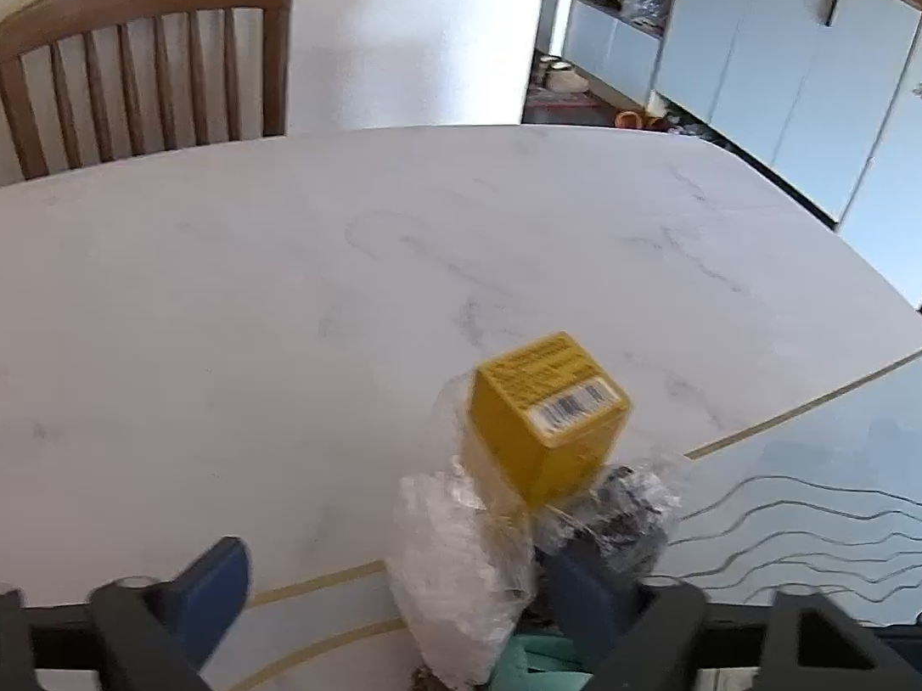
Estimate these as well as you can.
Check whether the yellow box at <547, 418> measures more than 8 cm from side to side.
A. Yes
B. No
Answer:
B
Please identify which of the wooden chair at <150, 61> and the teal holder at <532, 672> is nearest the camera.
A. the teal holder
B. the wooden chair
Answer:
A
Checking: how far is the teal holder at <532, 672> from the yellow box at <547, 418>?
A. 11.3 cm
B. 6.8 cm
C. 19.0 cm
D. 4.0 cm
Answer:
B
